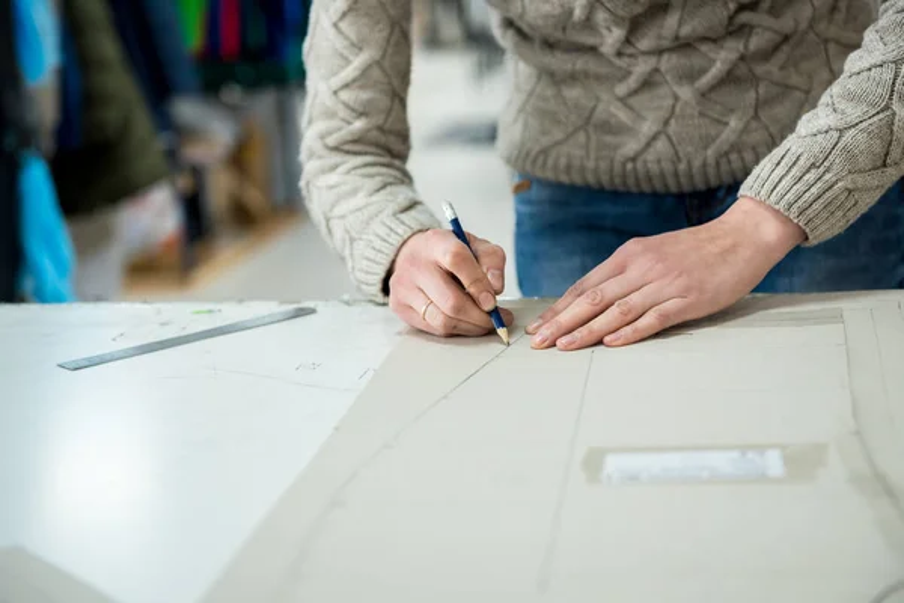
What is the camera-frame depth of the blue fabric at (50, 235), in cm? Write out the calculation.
Edge pixels: (34, 149), (35, 301)
True size parallel to the image plane ≈ 28.1 cm
Size in pixels = sqrt((35 - 34)^2 + (301 - 149)^2) = 152 px
Focal length ≈ 1070 px
Depth = focal length * true size / size in pixels = 1070 * 28.1 / 152 = 197.8 cm
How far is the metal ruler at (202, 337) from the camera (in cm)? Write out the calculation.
Edge pixels: (61, 367), (312, 309)
True size parallel to the image plane ≈ 23.2 cm
Size in pixels = sqrt((312 - 61)^2 + (367 - 309)^2) = 258 px
Depth = focal length * true size / size in pixels = 1070 * 23.2 / 258 = 96.2 cm
